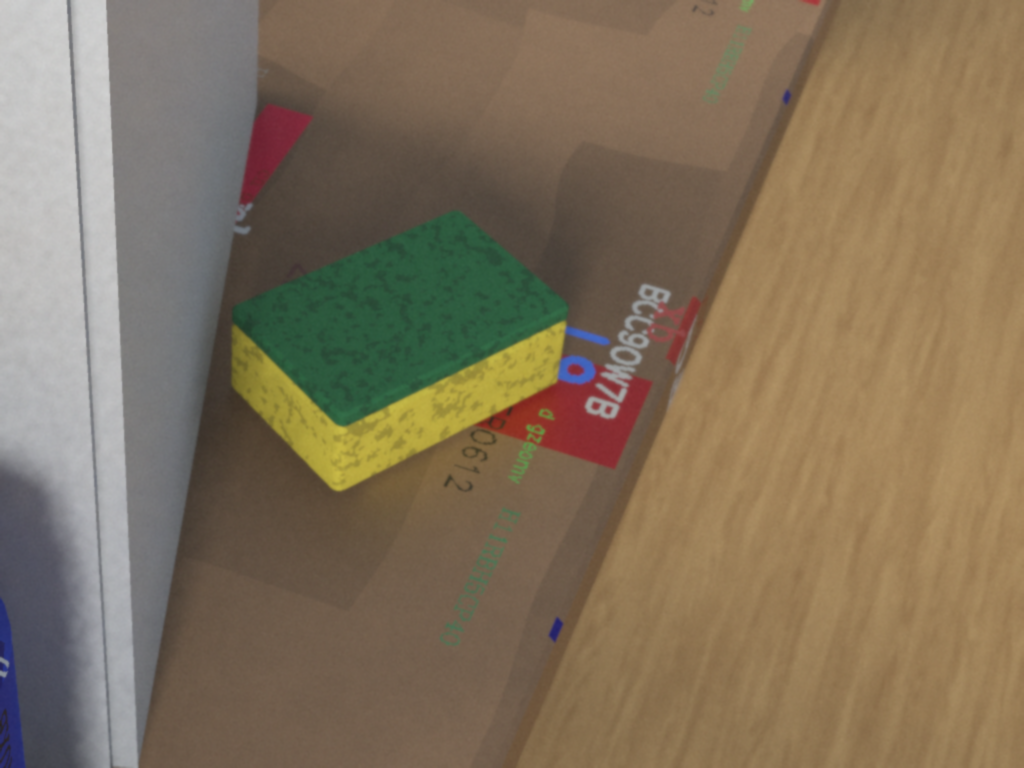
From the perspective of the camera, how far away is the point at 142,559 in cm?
50.7

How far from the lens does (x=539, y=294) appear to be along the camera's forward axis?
0.636 meters

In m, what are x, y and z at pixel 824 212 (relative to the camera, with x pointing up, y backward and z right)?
(0.186, -2.247, 0.340)

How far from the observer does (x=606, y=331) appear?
26.66 inches

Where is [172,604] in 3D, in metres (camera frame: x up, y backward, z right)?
(-0.061, -0.576, -0.095)

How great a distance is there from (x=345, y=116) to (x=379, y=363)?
6.68 inches

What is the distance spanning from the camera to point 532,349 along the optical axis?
63.3 cm

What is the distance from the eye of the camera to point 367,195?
716 millimetres

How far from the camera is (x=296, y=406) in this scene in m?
0.608

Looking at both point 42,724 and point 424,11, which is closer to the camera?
point 42,724

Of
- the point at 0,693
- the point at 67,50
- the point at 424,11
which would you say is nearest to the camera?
the point at 67,50

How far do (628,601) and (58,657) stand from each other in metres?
1.338

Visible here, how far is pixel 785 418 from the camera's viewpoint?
2.004m

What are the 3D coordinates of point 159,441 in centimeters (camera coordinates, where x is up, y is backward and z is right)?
(-1.5, -52.3, -8.9)

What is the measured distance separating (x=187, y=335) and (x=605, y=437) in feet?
0.463

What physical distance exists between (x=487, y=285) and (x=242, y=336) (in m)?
0.077

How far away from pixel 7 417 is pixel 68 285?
0.138ft

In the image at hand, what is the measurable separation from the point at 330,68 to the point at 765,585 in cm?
115.4

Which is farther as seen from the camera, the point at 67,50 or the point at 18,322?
the point at 18,322

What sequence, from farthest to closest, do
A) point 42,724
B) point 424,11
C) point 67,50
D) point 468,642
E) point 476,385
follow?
point 424,11 → point 476,385 → point 468,642 → point 42,724 → point 67,50

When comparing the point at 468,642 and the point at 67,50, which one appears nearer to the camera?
the point at 67,50

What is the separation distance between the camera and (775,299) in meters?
2.132

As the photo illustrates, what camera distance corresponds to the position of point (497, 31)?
797 mm
